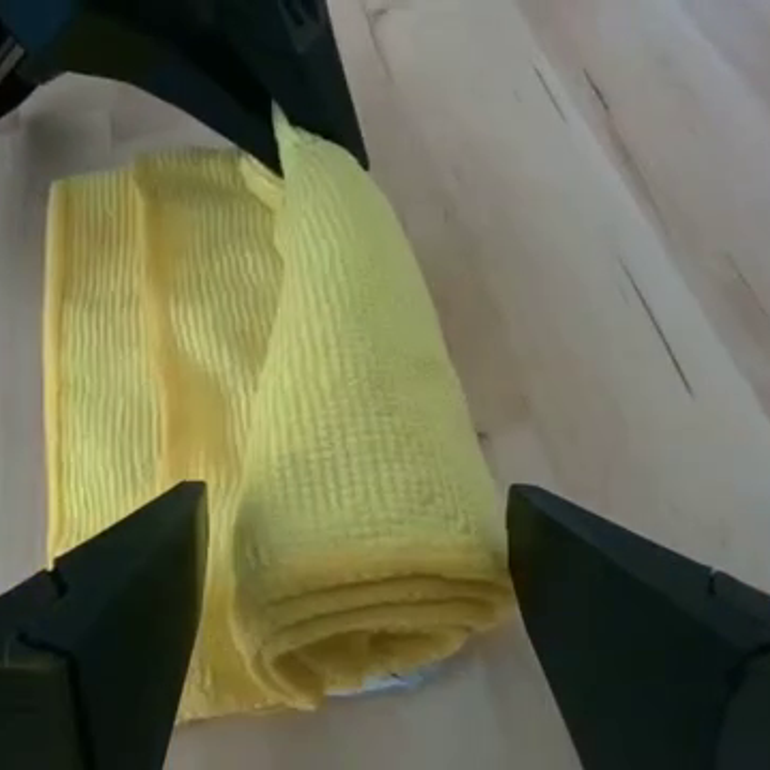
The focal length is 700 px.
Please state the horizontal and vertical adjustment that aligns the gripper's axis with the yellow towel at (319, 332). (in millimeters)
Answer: Left by 6 millimeters, up by 21 millimeters.
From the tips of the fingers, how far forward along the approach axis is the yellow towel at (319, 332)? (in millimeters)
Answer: 29 millimeters.
